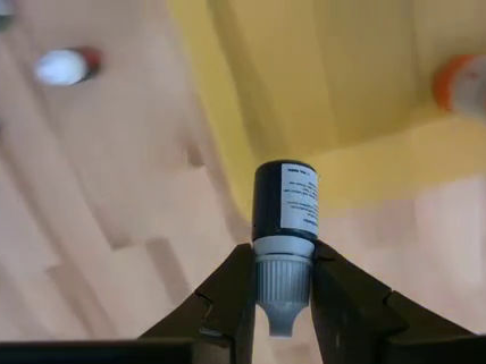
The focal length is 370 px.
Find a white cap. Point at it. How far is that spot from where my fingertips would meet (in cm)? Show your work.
Where the fingertips would meet: at (288, 264), depth ≈ 10.9 cm
White cap: at (63, 68), depth ≈ 18.5 cm
Ahead = object depth − fingertip depth = 18.5 − 10.9 = 7.6 cm
Right of the fingertips ≈ -10.6 cm
Down from the fingertips ≈ -8.6 cm
Distance = √(ahead² + right² + down²) = √(7.6² + (-10.6)² + (-8.6)²) = 15.6 cm
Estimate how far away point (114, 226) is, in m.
0.27
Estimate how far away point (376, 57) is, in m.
0.22
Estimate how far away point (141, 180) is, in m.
0.25
